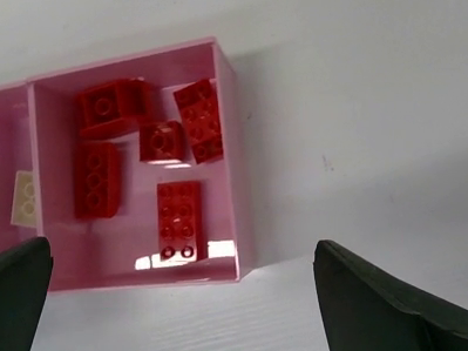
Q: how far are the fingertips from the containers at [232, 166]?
Around 6.6 inches.
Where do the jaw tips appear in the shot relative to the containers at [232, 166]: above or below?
Below.
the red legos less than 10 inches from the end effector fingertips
Yes.
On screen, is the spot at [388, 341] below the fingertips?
Yes.
